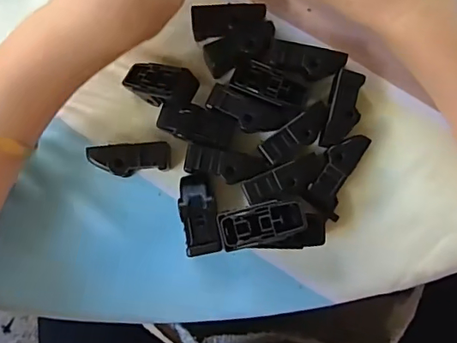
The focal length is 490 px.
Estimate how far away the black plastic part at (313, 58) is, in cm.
31.9
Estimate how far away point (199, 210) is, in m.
0.294
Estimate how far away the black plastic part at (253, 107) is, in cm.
31.0
